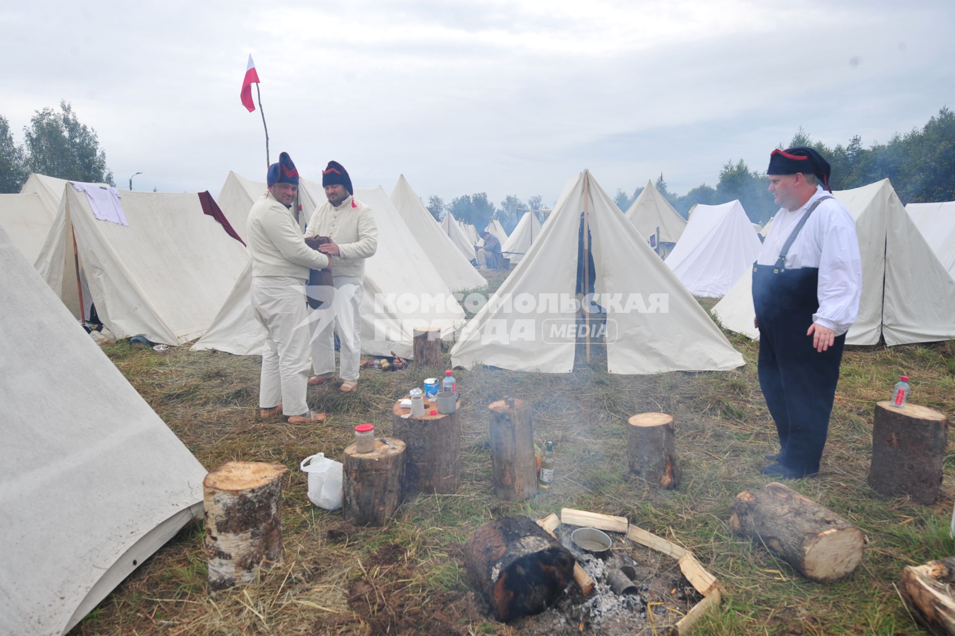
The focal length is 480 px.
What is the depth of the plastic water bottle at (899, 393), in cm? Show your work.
Endpoints: (905, 375), (897, 407)
Real size ≈ 17.3 cm
Size in the image = √((905 − 897)² + (407 − 375)²) = 33 px
Depth = focal length × real size ÷ size in the image = 480 × 17.3 ÷ 33 = 251.6 cm
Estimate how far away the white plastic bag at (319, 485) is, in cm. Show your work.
Endpoints: (321, 452), (321, 508)
Real size ≈ 28.7 cm
Size in the image = 508 − 452 = 56 px
Depth = focal length × real size ÷ size in the image = 480 × 28.7 ÷ 56 = 246.0 cm
